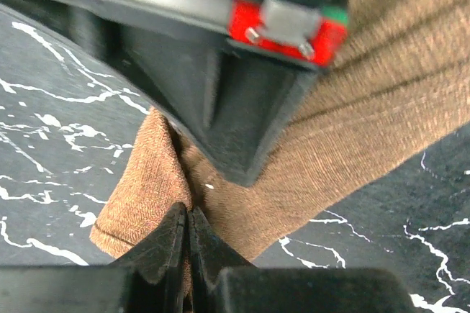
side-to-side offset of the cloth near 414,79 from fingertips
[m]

0.082m right

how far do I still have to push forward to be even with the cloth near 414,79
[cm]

approximately 1.4cm

